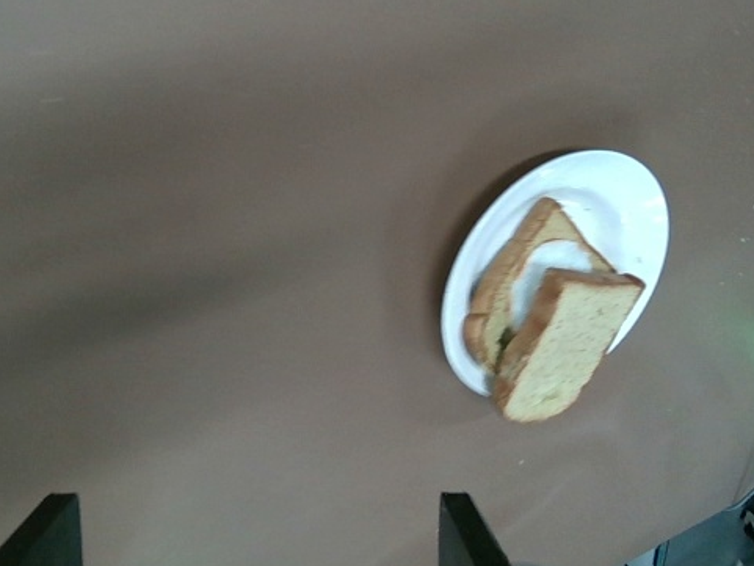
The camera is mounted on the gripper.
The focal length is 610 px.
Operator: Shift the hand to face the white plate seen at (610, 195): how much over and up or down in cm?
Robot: 26.4 centimeters to the right and 9.9 centimeters up
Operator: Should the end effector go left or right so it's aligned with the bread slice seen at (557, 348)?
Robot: right
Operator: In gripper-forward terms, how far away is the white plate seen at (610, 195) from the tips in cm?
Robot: roughly 34.0 centimeters
